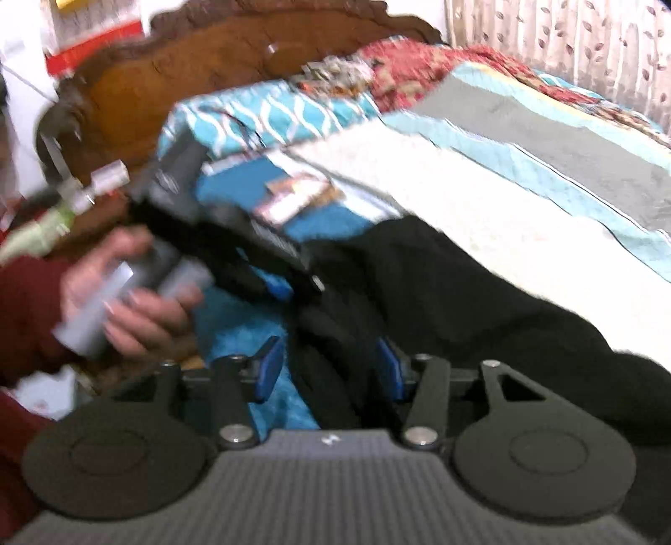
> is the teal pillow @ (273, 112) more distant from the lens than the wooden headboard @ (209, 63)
Nope
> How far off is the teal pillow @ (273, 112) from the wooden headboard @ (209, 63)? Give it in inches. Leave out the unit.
21.4
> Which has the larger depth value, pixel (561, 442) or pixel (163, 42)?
pixel (163, 42)
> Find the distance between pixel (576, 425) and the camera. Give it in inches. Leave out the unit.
1.9
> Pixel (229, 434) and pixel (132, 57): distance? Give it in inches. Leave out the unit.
50.8
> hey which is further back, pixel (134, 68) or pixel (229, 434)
pixel (134, 68)
